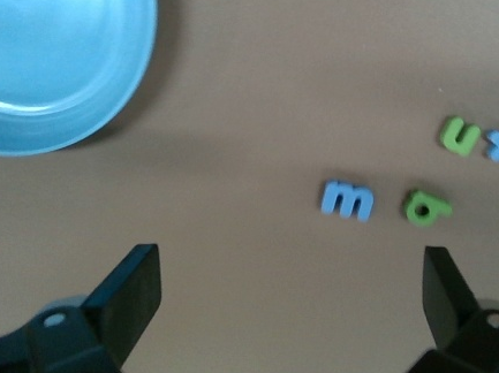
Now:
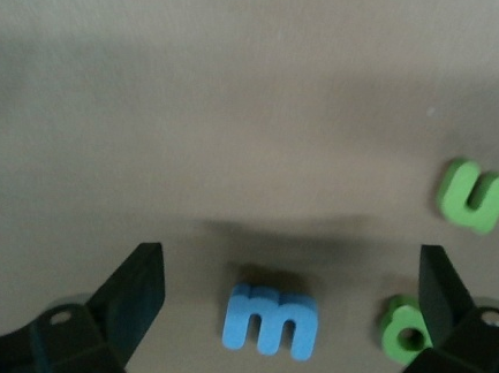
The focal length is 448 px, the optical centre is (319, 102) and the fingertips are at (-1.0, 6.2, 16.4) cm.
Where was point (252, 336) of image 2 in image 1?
[337, 207]
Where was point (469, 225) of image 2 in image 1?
[456, 151]
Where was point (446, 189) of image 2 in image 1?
[445, 131]
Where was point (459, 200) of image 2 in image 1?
[451, 138]
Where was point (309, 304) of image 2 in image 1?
[369, 189]
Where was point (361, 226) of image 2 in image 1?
[398, 149]
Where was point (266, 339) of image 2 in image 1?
[345, 209]
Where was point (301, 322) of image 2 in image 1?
[364, 200]
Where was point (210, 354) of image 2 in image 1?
[313, 217]
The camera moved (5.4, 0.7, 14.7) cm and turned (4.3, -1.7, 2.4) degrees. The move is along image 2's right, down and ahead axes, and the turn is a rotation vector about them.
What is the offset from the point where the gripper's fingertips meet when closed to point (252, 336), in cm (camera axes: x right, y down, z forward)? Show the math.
Same point in image 1: (337, 207)
Lens distortion: small
With the camera's turn undone = (337, 207) rotated by (-4.3, 1.7, -2.4) degrees = (356, 242)
Shift in x = 356 - 252 = 104 px
Pixels from centre = 356 - 319 = 37 px
Depth = (focal length * move right - pixels from centre * move ahead) / shift = (448 * 5.4 - 37 * 14.7) / 104 = (2419.2 - 543.9) / 104 = 1875.3 / 104 = 18.0 cm
Right of the camera = (x - centre x) * depth / focal length = (252 - 319) * 18.0 / 448 = -2.7 cm
Down from the camera = (y - centre y) * depth / focal length = (336 - 102) * 18.0 / 448 = 9.4 cm
From the fingertips = (right, down, depth) - fingertips = (-2.7, 9.4, 18.0) - (-1.0, 6.2, 16.4) = (-1.7, 3.2, 1.6) cm
Between the fingers? no
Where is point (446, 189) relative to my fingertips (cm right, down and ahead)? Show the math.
Same point in image 1: (445, 131)
Lens distortion: small, but the shift is too small to rely on once the turn is undone
Estimated depth ~ 16.9 cm
Right of the camera = (x - centre x) * depth / focal length = (446 - 319) * 16.9 / 448 = 4.8 cm
Down from the camera = (y - centre y) * depth / focal length = (189 - 102) * 16.9 / 448 = 3.3 cm
From the fingertips = (right, down, depth) - fingertips = (4.8, 3.3, 16.9) - (-1.0, 6.2, 16.4) = (5.8, -2.9, 0.5) cm
Between the fingers? no
